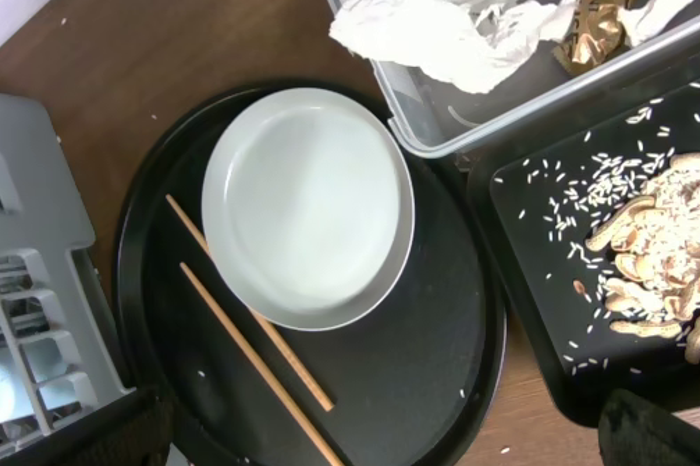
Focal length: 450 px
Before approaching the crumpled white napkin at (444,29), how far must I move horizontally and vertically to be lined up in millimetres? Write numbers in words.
right: thirty-two millimetres, up: seventy-six millimetres
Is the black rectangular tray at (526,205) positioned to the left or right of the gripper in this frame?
right
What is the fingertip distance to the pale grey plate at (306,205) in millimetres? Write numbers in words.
two hundred eighty-eight millimetres
